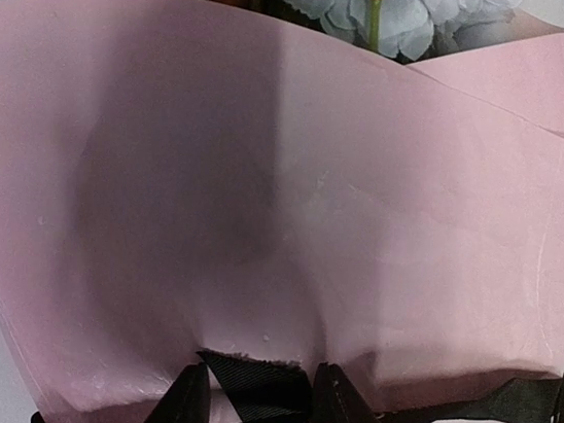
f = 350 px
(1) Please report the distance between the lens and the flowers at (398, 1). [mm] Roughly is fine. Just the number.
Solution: 82
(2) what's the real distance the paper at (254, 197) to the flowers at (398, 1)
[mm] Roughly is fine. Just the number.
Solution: 68
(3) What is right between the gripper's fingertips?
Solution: A piece of black ribbed fabric
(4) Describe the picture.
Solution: A close-up of a pink sheet of wrapping with pale flowers peeking over its top edge, and a gripper's dark fingertips by black ribbon-like fabric at the bottom.
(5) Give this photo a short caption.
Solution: Gripper at a pink-wrapped bouquet
